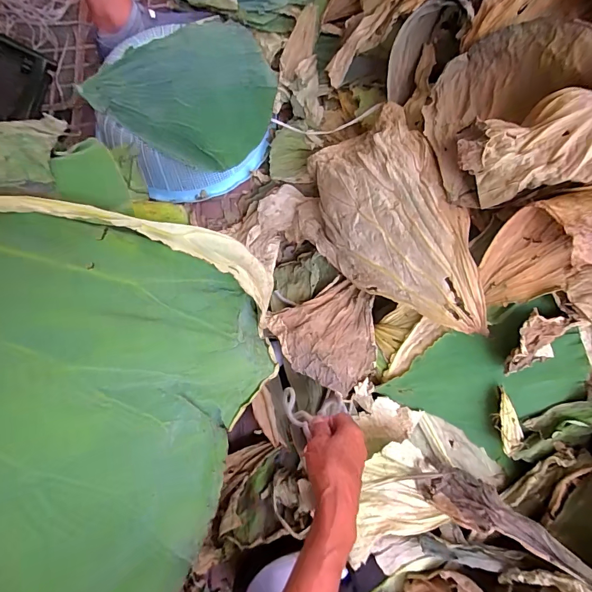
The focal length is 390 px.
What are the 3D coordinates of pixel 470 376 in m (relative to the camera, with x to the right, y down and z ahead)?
(0.247, 0.114, 0.556)

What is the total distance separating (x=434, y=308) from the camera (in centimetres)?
53.5

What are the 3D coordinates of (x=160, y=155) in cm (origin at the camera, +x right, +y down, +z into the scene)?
(-23.2, -24.1, 67.4)

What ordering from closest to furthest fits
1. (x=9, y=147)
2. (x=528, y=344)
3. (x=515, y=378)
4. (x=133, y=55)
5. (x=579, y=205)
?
(x=9, y=147) < (x=579, y=205) < (x=528, y=344) < (x=515, y=378) < (x=133, y=55)

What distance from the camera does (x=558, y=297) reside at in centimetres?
48.8

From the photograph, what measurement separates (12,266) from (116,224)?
2.51 inches

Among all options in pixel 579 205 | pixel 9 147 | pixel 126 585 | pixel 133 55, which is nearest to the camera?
pixel 9 147

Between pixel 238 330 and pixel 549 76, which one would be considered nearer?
pixel 238 330

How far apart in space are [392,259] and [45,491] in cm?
46.1

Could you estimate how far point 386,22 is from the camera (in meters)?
0.624

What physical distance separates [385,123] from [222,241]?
0.378 metres

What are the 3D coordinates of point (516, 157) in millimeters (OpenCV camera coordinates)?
(250, -157, 446)

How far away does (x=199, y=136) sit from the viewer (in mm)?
668

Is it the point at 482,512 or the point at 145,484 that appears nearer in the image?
the point at 145,484

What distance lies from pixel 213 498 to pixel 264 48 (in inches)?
31.82

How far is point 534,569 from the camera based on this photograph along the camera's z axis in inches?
19.43

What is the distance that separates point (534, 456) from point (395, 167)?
1.484 feet

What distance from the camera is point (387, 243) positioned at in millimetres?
554

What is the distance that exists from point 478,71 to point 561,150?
21.3 centimetres

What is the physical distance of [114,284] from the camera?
25.7cm

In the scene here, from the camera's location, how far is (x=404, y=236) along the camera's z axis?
540 millimetres

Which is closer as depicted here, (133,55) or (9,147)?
(9,147)

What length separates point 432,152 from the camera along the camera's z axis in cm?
54.3
